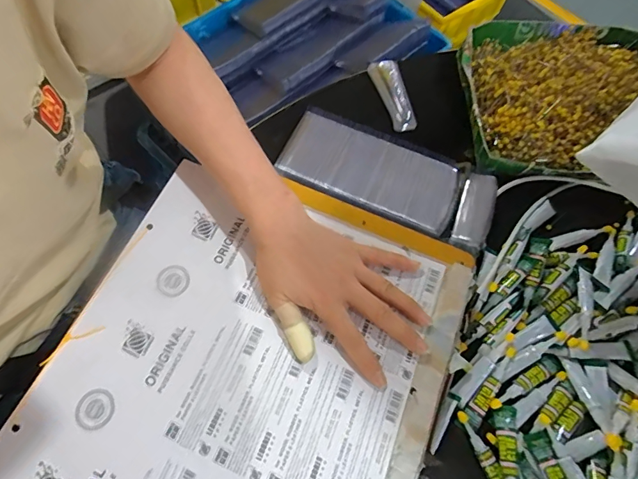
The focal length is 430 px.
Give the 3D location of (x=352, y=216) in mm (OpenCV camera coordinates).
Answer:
(32, -23, 422)

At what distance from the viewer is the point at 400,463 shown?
347 mm

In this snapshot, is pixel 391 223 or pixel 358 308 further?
pixel 391 223

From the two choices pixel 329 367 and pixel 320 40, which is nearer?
pixel 329 367

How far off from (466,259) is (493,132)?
16.6cm

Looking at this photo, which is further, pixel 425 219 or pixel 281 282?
pixel 425 219

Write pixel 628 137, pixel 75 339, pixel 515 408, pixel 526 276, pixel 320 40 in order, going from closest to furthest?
1. pixel 628 137
2. pixel 75 339
3. pixel 515 408
4. pixel 526 276
5. pixel 320 40

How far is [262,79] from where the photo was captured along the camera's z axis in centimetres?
77.5

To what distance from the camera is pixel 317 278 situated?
35.8 cm

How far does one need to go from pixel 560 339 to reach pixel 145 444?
0.370 m

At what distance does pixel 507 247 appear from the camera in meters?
0.452

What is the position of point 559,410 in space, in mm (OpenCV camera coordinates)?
(209, 147, 398)

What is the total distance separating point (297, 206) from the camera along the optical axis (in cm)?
37.1

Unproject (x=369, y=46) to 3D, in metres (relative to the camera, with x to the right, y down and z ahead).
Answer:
(0.094, -0.361, 0.779)

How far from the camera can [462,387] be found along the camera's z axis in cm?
39.9

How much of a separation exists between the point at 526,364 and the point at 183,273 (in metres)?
0.320

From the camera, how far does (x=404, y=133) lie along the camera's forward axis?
0.507m

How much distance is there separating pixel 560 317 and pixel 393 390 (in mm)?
186

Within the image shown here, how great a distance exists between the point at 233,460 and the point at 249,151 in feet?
0.794

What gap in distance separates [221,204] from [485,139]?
0.984ft

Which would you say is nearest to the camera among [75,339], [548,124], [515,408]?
[75,339]

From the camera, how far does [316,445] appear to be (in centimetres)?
34.3

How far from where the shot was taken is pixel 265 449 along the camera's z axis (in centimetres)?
33.7
